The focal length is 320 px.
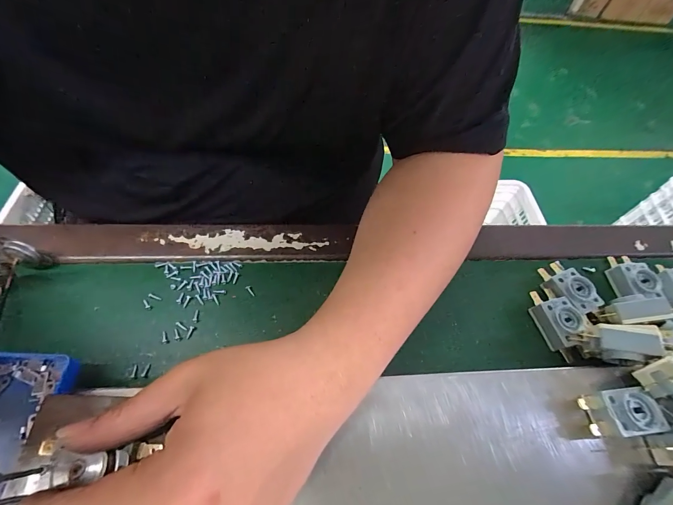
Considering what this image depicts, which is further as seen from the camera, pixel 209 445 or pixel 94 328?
pixel 94 328

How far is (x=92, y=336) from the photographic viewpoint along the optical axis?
0.237m

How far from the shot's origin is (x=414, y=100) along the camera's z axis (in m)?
0.239

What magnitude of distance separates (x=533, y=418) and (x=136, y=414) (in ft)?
0.771

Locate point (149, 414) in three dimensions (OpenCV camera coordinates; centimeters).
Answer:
(-9.0, 7.8, 15.4)

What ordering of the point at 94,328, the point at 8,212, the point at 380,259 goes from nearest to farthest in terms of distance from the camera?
the point at 380,259, the point at 94,328, the point at 8,212

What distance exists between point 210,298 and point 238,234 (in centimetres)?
6.3

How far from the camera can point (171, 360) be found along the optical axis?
233 mm

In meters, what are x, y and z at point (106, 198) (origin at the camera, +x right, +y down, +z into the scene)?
(-0.194, -0.046, 0.269)

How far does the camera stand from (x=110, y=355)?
0.230 metres

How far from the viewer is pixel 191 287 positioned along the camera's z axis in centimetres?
26.0

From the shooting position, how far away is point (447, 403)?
21.1 centimetres

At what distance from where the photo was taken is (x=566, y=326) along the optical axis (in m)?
0.249

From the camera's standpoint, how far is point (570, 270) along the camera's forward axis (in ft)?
0.922

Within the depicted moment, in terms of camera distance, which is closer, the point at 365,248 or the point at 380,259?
the point at 380,259

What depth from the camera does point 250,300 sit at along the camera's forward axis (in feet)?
0.851

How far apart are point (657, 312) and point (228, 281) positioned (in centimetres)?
35.6

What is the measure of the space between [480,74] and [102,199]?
0.310 meters

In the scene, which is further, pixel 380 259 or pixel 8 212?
pixel 8 212

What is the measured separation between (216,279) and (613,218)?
1670 millimetres

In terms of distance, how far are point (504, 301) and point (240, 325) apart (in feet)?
0.737

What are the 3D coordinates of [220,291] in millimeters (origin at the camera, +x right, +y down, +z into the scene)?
(-95, 32, 261)

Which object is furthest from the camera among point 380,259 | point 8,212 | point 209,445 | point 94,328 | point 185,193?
point 8,212
